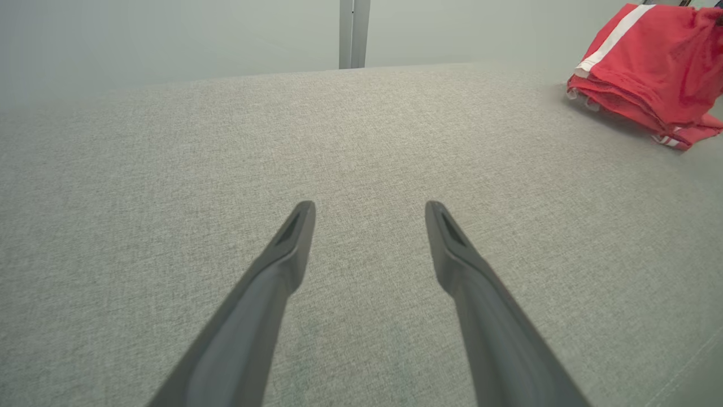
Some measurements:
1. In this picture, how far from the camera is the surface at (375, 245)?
approx. 7.3 inches
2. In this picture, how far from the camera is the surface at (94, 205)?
approx. 7.3 inches
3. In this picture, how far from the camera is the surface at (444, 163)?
approx. 9.8 inches
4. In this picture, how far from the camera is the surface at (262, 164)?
approx. 9.0 inches
